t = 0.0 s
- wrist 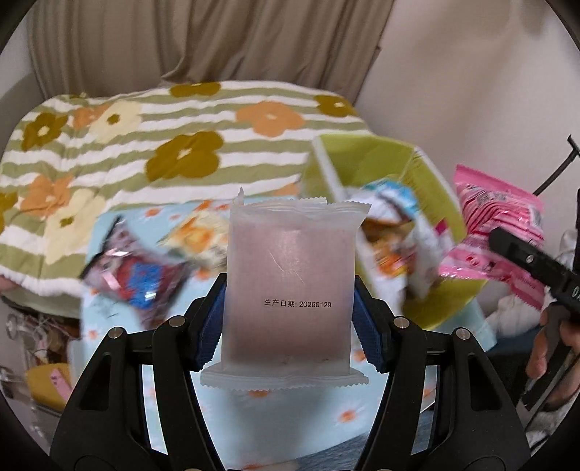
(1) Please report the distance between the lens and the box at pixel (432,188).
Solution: 0.362 meters
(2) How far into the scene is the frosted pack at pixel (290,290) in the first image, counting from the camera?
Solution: 0.103 meters
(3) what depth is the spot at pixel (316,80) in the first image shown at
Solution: 1.181 meters
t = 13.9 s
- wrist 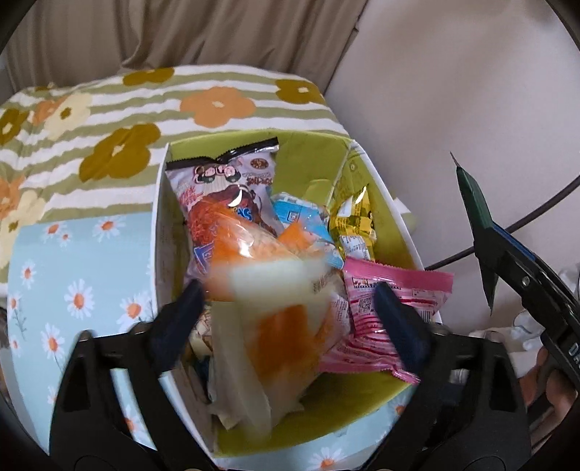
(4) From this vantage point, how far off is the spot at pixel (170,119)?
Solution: 0.618 meters
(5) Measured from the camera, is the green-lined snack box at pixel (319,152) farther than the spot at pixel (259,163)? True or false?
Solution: true
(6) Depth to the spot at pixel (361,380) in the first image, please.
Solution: 0.094 meters
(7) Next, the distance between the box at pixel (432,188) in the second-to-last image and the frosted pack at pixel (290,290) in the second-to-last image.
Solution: 0.394 meters
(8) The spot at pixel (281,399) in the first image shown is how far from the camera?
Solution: 0.236 meters
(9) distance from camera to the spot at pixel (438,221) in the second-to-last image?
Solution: 0.358 meters
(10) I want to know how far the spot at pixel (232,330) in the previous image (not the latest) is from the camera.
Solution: 0.095 meters
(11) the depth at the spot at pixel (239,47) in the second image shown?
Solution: 0.866 meters
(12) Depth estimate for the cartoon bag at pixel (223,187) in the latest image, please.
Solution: 0.169 meters
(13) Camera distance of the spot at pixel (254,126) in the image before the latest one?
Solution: 0.793 meters
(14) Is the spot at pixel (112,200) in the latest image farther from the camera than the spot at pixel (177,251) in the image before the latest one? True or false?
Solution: true
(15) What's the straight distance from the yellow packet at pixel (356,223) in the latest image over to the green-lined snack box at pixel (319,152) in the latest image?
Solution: 0.113 meters
